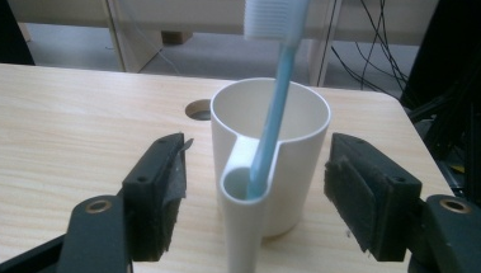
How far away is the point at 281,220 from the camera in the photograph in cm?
20.0

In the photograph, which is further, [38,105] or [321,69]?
[321,69]

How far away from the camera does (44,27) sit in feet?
7.589

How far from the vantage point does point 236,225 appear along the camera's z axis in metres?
0.130

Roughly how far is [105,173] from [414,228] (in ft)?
0.849

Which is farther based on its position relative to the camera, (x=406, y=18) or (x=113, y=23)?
(x=113, y=23)

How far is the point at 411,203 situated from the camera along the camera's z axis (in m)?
0.070

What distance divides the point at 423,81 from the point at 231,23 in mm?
863

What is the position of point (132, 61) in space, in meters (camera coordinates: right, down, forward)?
(-0.645, -0.447, 1.619)

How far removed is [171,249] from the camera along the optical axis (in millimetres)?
205

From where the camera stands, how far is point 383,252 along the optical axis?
7.4 cm

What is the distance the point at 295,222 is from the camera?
21.6 cm

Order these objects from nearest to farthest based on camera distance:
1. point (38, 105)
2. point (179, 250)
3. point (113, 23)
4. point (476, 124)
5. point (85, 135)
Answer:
1. point (179, 250)
2. point (85, 135)
3. point (38, 105)
4. point (476, 124)
5. point (113, 23)

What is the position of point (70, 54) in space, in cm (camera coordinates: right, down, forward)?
(-120.3, -58.3, 189.5)

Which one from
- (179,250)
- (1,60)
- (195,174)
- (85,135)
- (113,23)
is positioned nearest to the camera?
(179,250)

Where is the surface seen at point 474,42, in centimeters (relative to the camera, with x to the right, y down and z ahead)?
(77.7, -31.3, 93.5)

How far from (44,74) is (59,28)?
7.923 ft

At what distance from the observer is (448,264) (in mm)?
53

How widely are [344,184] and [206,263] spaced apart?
0.144 metres

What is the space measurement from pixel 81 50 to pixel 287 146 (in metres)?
2.240

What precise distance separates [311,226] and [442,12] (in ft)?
3.494

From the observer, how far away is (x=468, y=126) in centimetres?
100.6

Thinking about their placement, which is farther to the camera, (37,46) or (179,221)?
(37,46)
